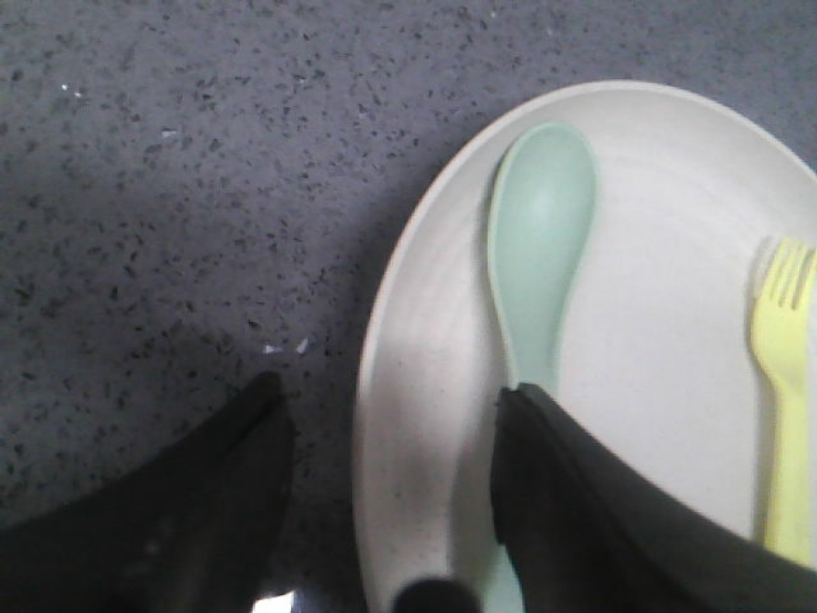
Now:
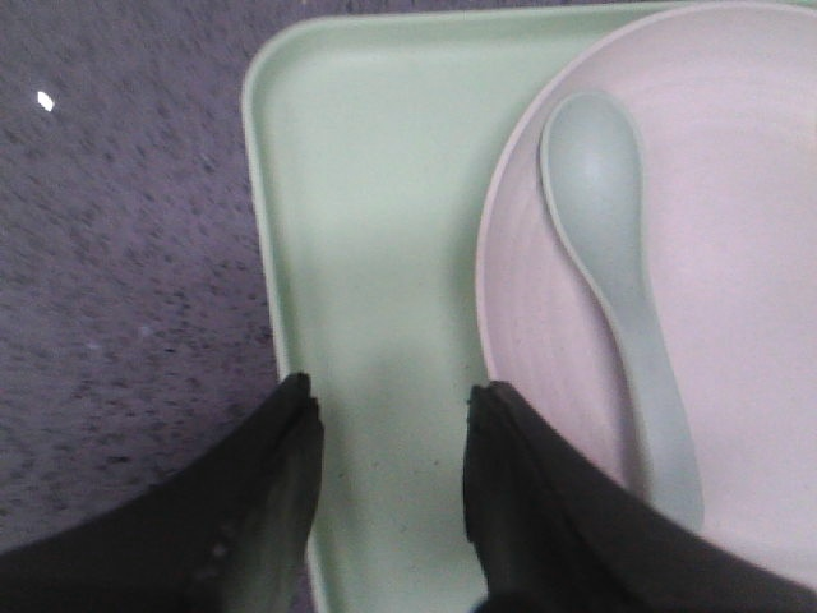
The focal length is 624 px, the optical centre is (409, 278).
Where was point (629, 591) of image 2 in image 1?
on the gripper
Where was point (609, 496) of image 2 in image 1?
on the gripper
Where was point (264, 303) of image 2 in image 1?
out of view
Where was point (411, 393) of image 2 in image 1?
out of view
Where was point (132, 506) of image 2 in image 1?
on the gripper
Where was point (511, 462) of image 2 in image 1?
on the gripper
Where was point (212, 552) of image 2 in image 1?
on the gripper
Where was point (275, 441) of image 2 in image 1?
on the gripper
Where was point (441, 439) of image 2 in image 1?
out of view
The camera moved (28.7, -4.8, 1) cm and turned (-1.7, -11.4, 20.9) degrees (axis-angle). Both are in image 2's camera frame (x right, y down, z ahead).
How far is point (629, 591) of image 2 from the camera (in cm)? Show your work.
Same point in image 1: it moves with the camera, so can't triangulate
Estimated depth ≈ 6.1 cm
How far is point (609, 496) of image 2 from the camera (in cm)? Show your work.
Same point in image 1: it moves with the camera, so can't triangulate
Estimated depth ≈ 8.1 cm
